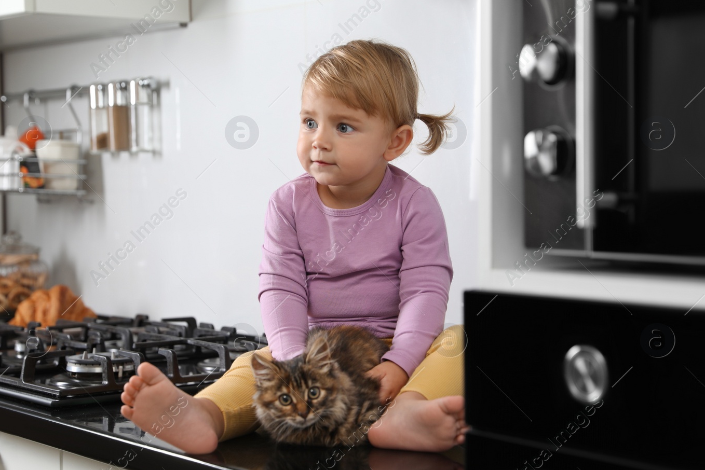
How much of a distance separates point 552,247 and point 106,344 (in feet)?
3.36

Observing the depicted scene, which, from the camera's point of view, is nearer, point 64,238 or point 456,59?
point 456,59

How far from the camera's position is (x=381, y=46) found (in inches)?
43.1

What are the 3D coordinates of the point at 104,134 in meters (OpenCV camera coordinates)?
(-0.55, -0.22, 1.89)

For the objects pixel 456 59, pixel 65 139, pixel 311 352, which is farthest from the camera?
pixel 65 139

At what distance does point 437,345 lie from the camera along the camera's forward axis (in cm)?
104

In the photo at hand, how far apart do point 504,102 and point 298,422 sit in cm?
43

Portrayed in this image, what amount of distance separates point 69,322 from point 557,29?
4.20ft

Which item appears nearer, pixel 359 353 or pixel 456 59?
pixel 359 353

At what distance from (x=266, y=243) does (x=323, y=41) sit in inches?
20.1

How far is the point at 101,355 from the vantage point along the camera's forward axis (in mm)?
1288

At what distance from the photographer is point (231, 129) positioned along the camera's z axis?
5.61ft

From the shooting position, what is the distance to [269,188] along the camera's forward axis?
5.38ft

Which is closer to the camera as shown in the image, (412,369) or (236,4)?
(412,369)

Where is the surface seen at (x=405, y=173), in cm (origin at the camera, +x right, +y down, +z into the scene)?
(7, -9, 118)

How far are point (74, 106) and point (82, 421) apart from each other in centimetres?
116

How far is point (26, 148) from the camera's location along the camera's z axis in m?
2.01

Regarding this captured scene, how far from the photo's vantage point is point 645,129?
0.65 metres

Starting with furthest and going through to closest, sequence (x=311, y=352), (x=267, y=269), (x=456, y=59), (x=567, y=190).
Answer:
(x=456, y=59), (x=267, y=269), (x=311, y=352), (x=567, y=190)

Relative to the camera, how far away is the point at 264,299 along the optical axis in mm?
1109

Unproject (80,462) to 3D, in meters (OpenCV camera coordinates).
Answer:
(-0.35, 0.29, 1.07)

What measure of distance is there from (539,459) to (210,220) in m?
1.16

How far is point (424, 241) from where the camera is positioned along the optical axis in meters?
1.11
